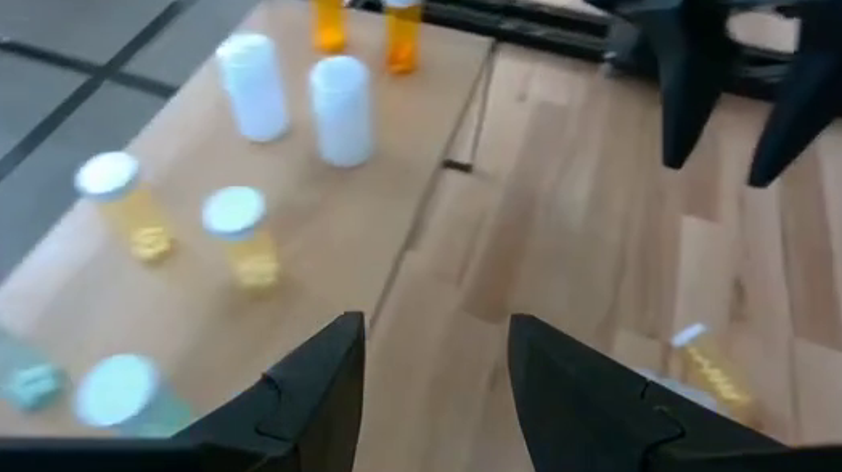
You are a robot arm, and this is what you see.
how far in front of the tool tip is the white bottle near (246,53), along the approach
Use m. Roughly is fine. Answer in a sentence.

It's 0.22 m.

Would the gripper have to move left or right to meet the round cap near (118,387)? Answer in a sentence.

I'd say left.

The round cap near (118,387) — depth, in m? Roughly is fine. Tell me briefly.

Around 0.18 m.

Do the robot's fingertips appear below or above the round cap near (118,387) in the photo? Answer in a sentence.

The robot's fingertips appear above the round cap near (118,387) in the photo.

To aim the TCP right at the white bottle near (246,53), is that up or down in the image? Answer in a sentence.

The gripper should go up.

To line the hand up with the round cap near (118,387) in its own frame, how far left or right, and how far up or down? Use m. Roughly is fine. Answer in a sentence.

Shift 0.11 m left and 0.05 m down.

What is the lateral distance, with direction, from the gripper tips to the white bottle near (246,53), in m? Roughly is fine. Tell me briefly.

From here, 0.10 m left.

